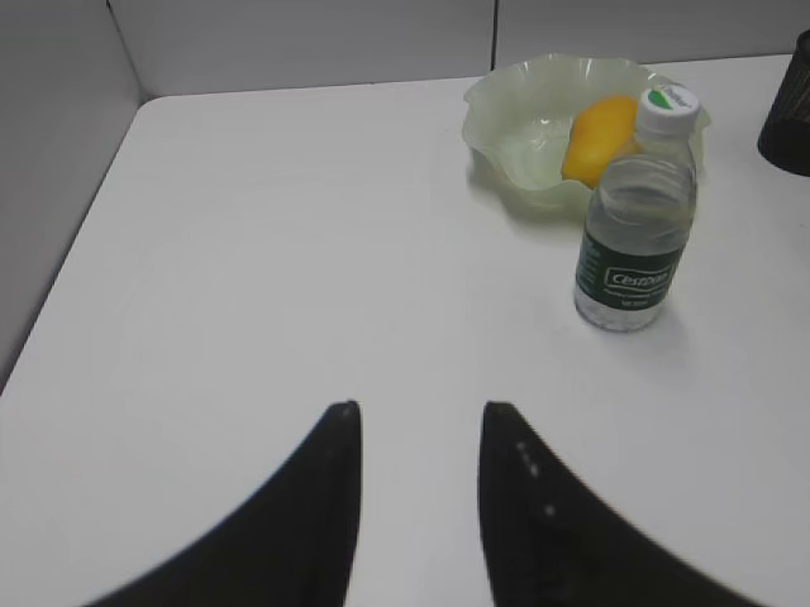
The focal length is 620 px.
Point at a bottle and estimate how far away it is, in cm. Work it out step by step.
Location: (646, 195)
Edges: (593, 191), (692, 224)
Apparent size = √((692 - 593)² + (224 - 191)²) = 104 px
True size ≈ 6.0 cm
Distance = focal length · true size / apparent size = 620 · 6.0 / 104 = 35.8 cm
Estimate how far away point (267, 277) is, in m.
0.494
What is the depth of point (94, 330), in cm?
46.4
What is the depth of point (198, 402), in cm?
41.5
